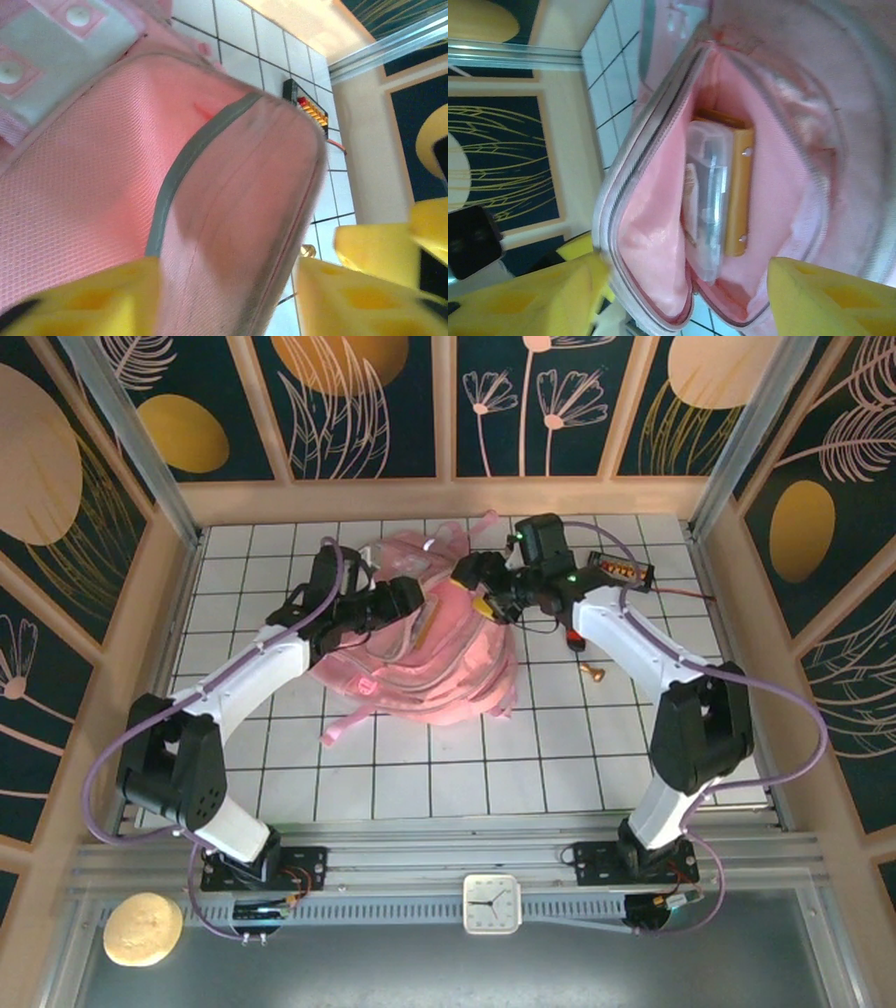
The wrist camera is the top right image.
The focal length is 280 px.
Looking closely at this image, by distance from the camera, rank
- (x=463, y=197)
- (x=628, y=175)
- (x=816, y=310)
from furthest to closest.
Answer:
(x=463, y=197) > (x=628, y=175) > (x=816, y=310)

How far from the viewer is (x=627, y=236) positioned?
151 mm

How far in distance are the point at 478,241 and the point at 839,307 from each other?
213mm

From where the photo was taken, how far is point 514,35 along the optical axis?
594mm

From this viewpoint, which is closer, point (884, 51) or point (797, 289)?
point (797, 289)

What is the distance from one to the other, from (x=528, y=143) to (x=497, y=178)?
0.338ft

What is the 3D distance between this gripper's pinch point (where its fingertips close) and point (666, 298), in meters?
0.10

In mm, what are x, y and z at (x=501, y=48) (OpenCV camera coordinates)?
(-383, -277, 619)

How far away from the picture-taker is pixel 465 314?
60 mm

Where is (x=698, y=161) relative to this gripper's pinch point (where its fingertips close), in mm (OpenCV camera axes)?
(17, -41, 102)

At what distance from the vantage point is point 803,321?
6.8 centimetres

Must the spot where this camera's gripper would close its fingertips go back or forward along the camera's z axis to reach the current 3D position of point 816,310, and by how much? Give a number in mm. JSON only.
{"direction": "back", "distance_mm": 31}

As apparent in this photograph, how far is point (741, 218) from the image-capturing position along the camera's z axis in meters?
0.21

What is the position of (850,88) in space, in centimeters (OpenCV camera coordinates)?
(10.2, -4.7, 15.7)

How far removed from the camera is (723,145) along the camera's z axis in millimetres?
180

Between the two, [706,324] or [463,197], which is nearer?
[706,324]

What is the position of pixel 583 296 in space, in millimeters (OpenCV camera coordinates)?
(-28, 40, 87)

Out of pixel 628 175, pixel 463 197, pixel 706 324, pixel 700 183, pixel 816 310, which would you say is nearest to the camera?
pixel 816 310

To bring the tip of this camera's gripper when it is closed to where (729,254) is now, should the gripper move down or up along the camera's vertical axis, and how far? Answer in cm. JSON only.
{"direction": "down", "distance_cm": 3.4}

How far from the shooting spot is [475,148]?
0.60 m

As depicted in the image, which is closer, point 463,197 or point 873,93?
point 873,93

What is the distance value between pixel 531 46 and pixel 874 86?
28.05 inches

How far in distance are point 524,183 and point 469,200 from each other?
0.362 feet

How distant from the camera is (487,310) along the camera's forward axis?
0.06 meters

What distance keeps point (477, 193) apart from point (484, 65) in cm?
28.9

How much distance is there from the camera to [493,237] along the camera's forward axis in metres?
0.20

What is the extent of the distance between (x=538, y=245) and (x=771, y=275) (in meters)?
0.68
